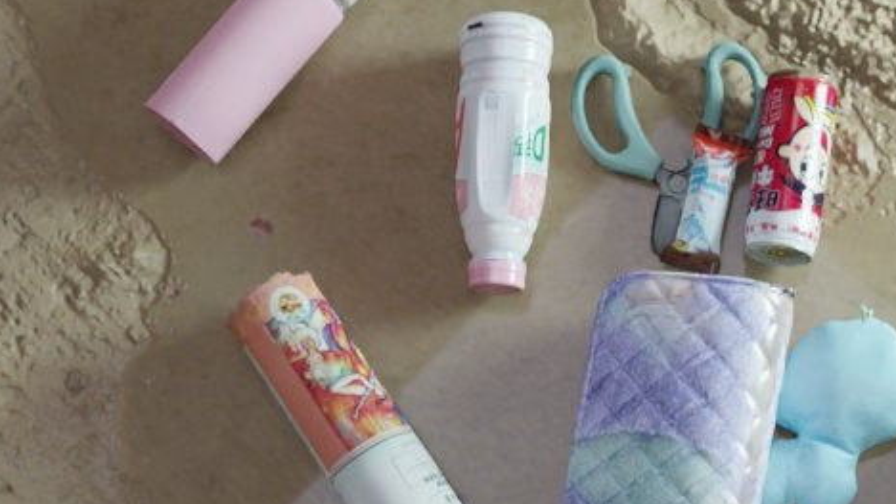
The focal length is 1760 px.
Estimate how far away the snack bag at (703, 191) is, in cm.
125.8
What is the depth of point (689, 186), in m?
1.28
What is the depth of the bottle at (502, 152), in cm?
126.2
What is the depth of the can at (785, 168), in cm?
126.1
